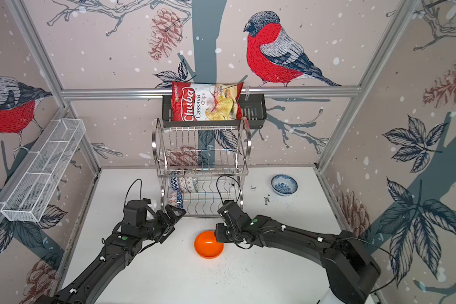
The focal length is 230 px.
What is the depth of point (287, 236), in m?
0.566
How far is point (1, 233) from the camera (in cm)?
68.3
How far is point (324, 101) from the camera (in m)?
1.016
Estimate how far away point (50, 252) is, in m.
0.901
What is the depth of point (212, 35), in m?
0.847
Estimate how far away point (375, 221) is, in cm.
90.0
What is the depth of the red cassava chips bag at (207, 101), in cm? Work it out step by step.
Edges: (207, 81), (207, 121)
Real span ≈ 14.5 cm
Apparent span = 121 − 81 = 40 px
Distance = focal length × real span / apparent span = 230 × 14.5 / 40 = 83.4 cm
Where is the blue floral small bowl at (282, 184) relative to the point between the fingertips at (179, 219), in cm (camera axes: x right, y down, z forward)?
48.2, -12.7, 31.0
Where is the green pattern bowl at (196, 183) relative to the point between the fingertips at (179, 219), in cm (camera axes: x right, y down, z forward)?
6.0, -13.4, 27.7
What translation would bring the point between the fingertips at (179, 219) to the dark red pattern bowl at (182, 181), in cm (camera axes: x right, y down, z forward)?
0.3, -13.9, 16.9
